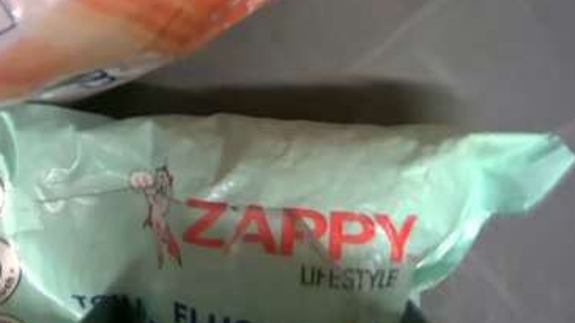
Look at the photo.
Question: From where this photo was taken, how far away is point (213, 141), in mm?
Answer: Approximately 76 mm.

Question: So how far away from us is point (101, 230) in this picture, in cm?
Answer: Somewhere near 7.9 cm.

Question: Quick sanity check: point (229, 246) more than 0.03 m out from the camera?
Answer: yes

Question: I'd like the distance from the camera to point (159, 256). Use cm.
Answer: 7.4 cm or so.

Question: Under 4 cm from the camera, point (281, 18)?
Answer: no

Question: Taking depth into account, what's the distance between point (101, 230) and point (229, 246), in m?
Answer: Looks like 0.023 m.

